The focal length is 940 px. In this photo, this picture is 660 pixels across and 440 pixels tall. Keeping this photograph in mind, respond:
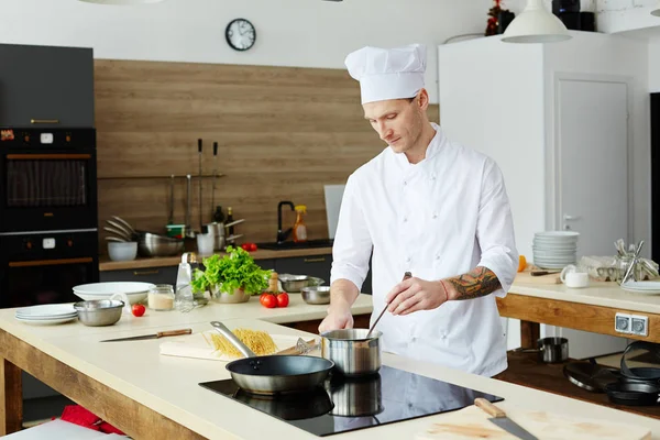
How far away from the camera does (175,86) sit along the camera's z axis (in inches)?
280

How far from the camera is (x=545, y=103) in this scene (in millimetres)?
7449

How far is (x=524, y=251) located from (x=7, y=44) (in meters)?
4.28

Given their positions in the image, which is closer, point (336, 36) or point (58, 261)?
point (58, 261)

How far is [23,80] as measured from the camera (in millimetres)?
5953

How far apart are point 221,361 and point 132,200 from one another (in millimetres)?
4359

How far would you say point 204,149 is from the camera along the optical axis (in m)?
7.30

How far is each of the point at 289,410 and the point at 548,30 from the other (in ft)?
12.7

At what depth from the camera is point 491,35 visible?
8.11 m

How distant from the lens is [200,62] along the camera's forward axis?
23.6ft

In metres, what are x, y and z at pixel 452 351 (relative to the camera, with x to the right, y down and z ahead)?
(0.41, 0.44, 3.14)

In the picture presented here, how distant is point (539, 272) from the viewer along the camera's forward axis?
17.0 ft

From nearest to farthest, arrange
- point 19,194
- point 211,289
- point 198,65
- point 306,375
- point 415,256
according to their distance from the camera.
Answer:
point 306,375 < point 415,256 < point 211,289 < point 19,194 < point 198,65

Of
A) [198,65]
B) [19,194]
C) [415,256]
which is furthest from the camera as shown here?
[198,65]

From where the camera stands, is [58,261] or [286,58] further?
[286,58]

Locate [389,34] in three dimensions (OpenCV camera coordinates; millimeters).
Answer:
(515, -1593, 8070)

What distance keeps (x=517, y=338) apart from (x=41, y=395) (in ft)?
12.7

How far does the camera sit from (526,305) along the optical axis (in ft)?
16.2

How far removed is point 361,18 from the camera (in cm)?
793

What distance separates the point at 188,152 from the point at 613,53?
12.0ft

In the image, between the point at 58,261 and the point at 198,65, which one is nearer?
the point at 58,261

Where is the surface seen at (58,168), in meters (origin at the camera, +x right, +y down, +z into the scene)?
(-1.76, -0.33, 6.09)

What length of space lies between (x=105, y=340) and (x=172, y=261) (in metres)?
3.21
